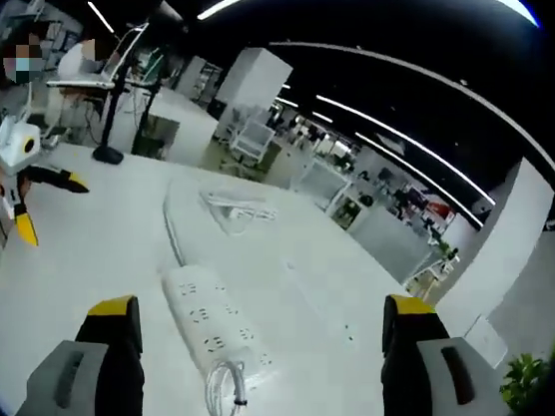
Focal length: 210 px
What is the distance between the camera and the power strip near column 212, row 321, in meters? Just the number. 0.239
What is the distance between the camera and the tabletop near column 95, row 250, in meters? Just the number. 0.237
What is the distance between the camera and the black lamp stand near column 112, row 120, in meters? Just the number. 0.673
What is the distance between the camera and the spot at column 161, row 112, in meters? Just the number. 1.631
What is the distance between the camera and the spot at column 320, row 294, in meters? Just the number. 0.469
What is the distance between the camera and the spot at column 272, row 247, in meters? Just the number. 0.542
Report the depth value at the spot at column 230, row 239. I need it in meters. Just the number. 0.476
